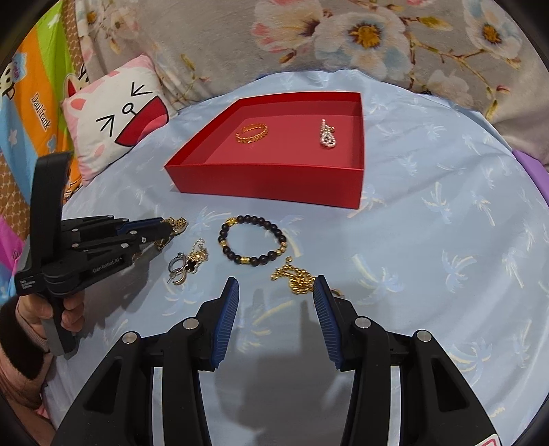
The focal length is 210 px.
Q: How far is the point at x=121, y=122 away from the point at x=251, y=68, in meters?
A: 0.395 m.
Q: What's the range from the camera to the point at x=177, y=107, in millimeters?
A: 593 mm.
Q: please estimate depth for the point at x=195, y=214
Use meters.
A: 0.243 m.
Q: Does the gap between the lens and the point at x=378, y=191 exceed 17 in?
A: No.
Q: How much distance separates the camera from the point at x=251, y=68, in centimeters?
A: 43.8 cm.
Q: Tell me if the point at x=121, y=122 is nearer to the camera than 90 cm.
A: Yes.
